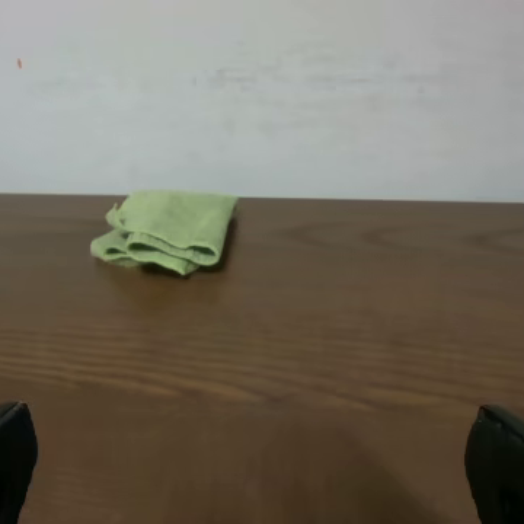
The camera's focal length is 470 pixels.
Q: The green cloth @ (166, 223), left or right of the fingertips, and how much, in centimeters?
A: 8 centimeters left
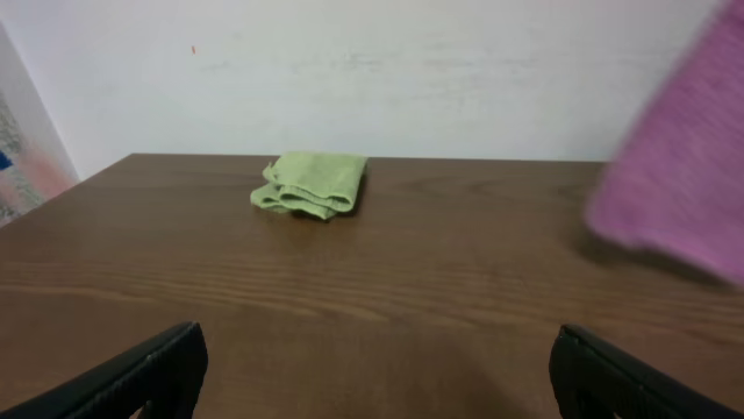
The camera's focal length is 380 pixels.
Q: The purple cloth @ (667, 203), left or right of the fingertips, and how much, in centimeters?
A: 24 centimeters right
